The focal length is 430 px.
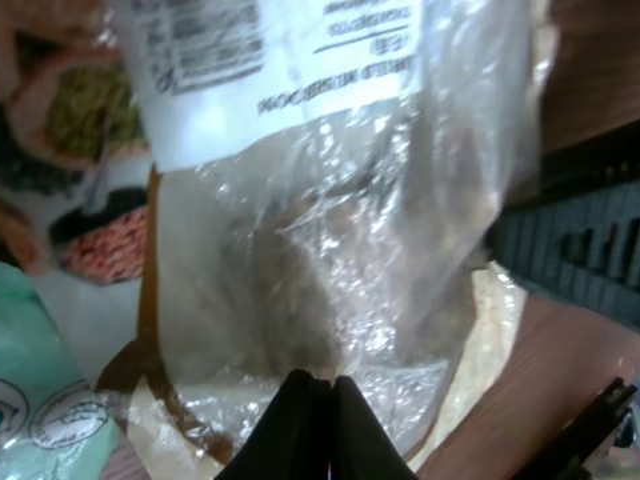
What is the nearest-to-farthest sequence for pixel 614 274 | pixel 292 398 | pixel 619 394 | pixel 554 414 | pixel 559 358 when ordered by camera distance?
pixel 292 398 < pixel 614 274 < pixel 559 358 < pixel 554 414 < pixel 619 394

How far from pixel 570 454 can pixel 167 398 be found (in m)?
0.42

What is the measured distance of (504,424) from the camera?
0.962ft

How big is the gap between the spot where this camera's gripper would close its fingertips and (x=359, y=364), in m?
0.03

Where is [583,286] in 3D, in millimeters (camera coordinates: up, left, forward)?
(-11, -65, 106)

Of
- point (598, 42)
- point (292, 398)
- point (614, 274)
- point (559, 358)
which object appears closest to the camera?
point (292, 398)

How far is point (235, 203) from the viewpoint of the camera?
106 mm

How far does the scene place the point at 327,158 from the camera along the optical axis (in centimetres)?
11.4

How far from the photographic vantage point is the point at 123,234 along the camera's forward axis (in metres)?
0.09

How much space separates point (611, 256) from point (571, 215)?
13 millimetres

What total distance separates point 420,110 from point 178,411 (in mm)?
102

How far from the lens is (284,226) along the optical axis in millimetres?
114

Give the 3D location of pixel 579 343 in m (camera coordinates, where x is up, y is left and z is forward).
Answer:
(-0.076, -0.191, 0.314)

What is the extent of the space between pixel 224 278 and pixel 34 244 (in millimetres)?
42

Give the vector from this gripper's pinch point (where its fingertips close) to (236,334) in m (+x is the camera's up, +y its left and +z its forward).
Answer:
(0.009, 0.022, 0.020)

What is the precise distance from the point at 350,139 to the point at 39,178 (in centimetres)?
7.1

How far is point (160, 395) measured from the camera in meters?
0.11

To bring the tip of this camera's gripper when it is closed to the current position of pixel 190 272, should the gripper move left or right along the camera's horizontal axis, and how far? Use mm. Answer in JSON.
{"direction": "left", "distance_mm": 32}

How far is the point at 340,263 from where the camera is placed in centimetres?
12.2

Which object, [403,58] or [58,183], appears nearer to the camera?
[58,183]

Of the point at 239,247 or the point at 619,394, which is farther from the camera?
the point at 619,394

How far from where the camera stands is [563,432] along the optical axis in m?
0.41

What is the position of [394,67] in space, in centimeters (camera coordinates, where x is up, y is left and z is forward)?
(4.4, -1.9, 10.9)

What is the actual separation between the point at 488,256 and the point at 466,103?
0.148 feet

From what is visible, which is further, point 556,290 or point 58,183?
point 556,290

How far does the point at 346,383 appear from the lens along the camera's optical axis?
8.5 centimetres

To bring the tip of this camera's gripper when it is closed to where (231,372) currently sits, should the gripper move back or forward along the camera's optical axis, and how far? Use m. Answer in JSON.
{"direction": "forward", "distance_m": 0.020}
